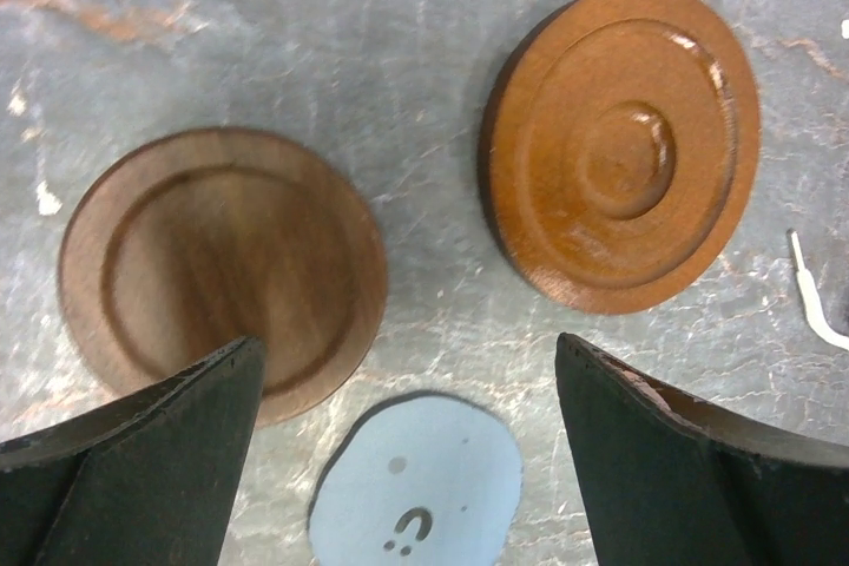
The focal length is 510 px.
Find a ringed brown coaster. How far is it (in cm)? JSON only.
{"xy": [222, 248], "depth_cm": 14.7}
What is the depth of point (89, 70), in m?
0.129
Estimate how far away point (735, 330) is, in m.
0.220
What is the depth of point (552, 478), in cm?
20.8
